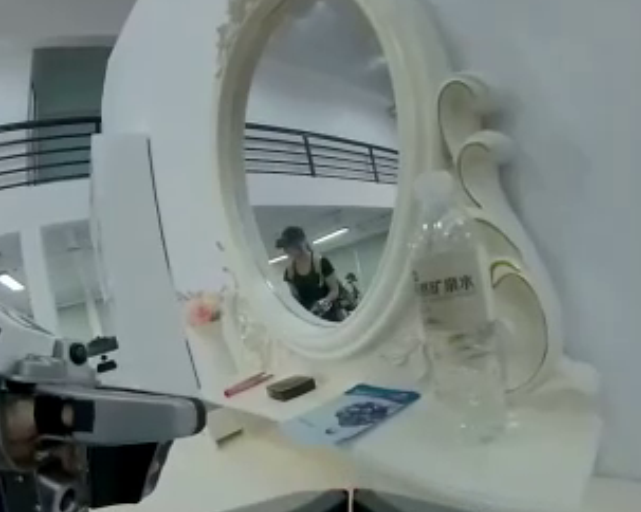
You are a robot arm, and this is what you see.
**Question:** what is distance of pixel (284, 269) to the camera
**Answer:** 63.5 centimetres.

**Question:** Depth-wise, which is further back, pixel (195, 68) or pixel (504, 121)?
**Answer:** Pixel (195, 68).

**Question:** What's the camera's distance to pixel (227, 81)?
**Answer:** Roughly 65.2 centimetres.

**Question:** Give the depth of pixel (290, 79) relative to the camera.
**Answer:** Close to 56.9 centimetres.

